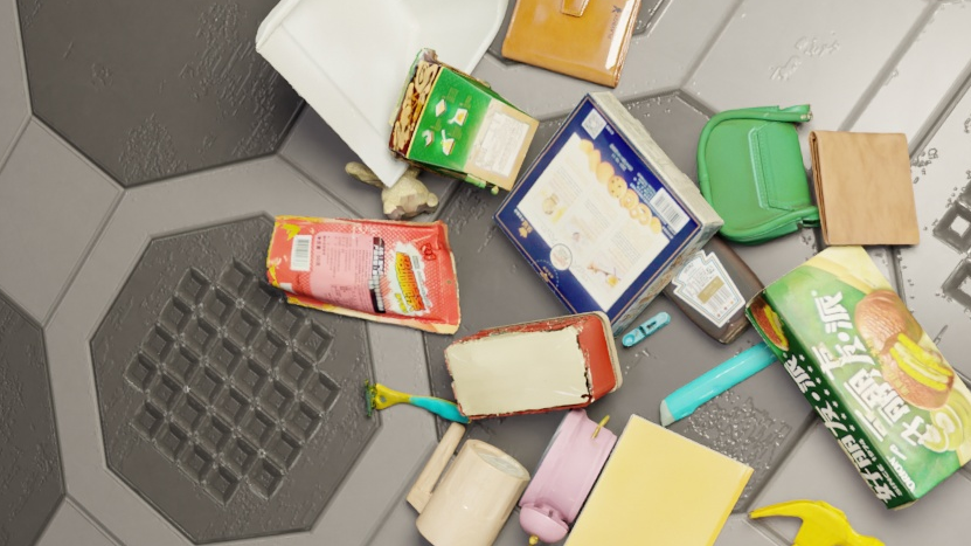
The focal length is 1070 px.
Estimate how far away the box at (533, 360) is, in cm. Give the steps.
Opposite edges: (451, 382), (618, 355)
Physical size across the line of sight ≈ 17.1 cm
Apparent size = √((618 - 451)² + (382 - 355)²) = 169 px
Depth = focal length · physical size / apparent size = 1070 · 17.1 / 169 = 108.3 cm
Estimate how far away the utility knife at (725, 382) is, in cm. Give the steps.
Opposite edges: (660, 418), (770, 348)
Physical size across the line of sight ≈ 13.3 cm
Apparent size = √((770 - 660)² + (418 - 348)²) = 130 px
Depth = focal length · physical size / apparent size = 1070 · 13.3 / 130 = 109.5 cm
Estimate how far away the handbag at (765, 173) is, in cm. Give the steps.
Opposite edges: (758, 107), (758, 243)
Physical size across the line of sight ≈ 13.4 cm
Apparent size = 243 - 107 = 136 px
Depth = focal length · physical size / apparent size = 1070 · 13.4 / 136 = 105.4 cm
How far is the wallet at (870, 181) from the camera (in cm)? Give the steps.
Opposite edges: (863, 132), (863, 246)
Physical size across the line of sight ≈ 10.9 cm
Apparent size = 246 - 132 = 114 px
Depth = focal length · physical size / apparent size = 1070 · 10.9 / 114 = 102.3 cm
